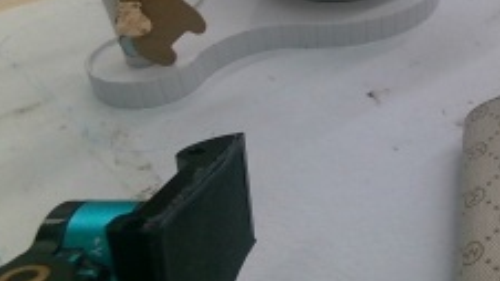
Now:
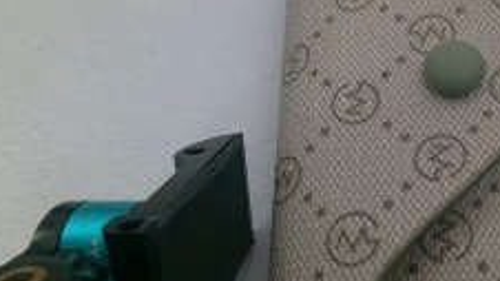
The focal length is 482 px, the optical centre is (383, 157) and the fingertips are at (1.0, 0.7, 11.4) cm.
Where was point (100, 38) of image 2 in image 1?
[338, 170]
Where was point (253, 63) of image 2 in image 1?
[430, 197]
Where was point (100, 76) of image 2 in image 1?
[338, 191]
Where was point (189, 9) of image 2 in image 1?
[390, 161]
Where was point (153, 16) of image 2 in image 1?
[369, 162]
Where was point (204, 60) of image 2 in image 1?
[401, 191]
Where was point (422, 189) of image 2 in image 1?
out of view
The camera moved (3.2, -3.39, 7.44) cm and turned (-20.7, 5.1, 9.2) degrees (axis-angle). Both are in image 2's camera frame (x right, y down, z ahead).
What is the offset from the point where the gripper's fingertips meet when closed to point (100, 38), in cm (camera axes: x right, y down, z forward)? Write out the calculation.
In image 1: (338, 170)
Lens distortion: small
Corrected for the turn = (338, 170) rotated by (20.7, -5.1, -9.2) degrees = (278, 1)
Disparity in x = 278 - 100 = 178 px
Pixels from centre = 278 - 383 = -105 px
Depth = (focal length * move right - pixels from centre * move ahead) / disparity = (482 * 3.2 - (-105) * 7.44) / 178 = (1542.4 - (-781.2)) / 178 = 2323.6 / 178 = 13.1 cm
Right of the camera = (x - centre x) * depth / focal length = (100 - 383) * 13.1 / 482 = -7.7 cm
Down from the camera = (y - centre y) * depth / focal length = (38 - 157) * 13.1 / 482 = -3.2 cm
Offset = (right, down, depth) - fingertips = (-7.7, -3.2, 13.1) - (1.0, 0.7, 11.4) = (-8.7, -3.9, 1.7) cm
If I closed now, would that point be between the fingertips? no
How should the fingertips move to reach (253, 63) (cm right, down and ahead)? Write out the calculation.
In image 1: (430, 197)
Lens distortion: small
Corrected for the turn = (430, 197) rotated by (20.7, -5.1, -9.2) degrees = (379, 15)
Disparity in x = 379 - 253 = 126 px
Pixels from centre = 379 - 383 = -4 px
Depth = (focal length * move right - pixels from centre * move ahead) / disparity = (482 * 3.2 - (-4) * 7.44) / 126 = (1542.4 - (-29.76)) / 126 = 1572.16 / 126 = 12.5 cm
Right of the camera = (x - centre x) * depth / focal length = (253 - 383) * 12.5 / 482 = -3.4 cm
Down from the camera = (y - centre y) * depth / focal length = (63 - 157) * 12.5 / 482 = -2.4 cm
Offset = (right, down, depth) - fingertips = (-3.4, -2.4, 12.5) - (1.0, 0.7, 11.4) = (-4.4, -3.1, 1.1) cm
If I closed now, would that point be between the fingertips? no
